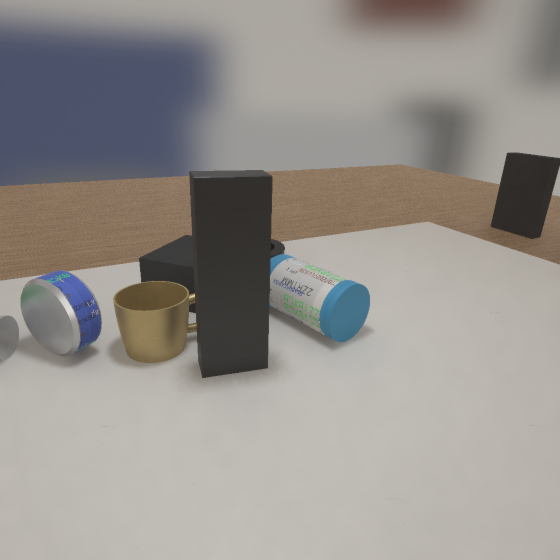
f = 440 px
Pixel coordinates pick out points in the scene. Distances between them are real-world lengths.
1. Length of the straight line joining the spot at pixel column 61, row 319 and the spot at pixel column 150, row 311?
about 89 millimetres
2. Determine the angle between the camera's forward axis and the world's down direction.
about 67°
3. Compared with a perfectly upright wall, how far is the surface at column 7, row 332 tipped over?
about 0°
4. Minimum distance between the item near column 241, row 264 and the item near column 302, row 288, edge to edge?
about 61 millimetres
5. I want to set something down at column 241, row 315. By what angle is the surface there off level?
about 90°
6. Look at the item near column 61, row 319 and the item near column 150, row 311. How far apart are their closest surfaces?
about 14 millimetres
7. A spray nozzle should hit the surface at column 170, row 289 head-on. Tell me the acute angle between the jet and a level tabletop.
about 2°
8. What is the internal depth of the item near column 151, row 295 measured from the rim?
about 60 millimetres
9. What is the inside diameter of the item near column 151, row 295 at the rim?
about 72 millimetres
